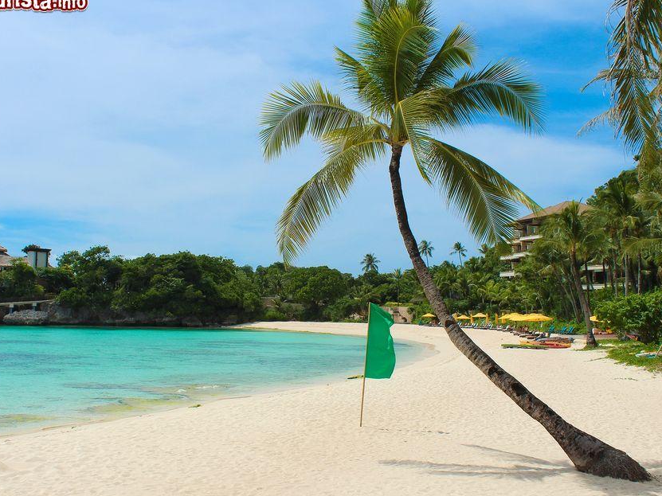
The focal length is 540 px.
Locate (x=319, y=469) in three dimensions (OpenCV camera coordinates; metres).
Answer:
(-0.16, 2.86, 6.92)

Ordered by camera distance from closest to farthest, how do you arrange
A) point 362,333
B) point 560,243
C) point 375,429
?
point 375,429 → point 560,243 → point 362,333

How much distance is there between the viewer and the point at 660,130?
8.49 metres

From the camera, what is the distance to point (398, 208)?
7.21 m

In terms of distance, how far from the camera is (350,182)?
783cm

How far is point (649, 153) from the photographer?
829 cm

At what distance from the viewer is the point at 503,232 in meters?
7.36

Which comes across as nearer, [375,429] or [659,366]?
[375,429]

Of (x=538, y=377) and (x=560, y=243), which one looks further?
(x=560, y=243)

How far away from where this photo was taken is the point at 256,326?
66.2 meters

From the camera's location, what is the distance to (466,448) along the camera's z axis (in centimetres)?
787

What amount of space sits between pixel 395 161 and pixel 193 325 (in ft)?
208

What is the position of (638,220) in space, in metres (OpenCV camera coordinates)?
(18.31, -1.62, 32.16)

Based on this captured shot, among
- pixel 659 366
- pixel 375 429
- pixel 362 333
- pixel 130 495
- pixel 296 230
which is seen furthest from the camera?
pixel 362 333

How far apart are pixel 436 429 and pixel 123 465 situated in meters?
5.15

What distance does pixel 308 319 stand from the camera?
73.5 meters

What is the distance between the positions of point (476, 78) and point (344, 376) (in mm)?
14241

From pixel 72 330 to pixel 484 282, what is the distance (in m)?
46.8

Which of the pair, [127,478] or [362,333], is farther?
[362,333]

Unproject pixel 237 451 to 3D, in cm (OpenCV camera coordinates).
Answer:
(-138, 301, 793)

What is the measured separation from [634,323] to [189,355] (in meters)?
22.1

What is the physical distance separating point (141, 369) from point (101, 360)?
17.4 feet

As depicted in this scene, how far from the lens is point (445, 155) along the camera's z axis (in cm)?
734
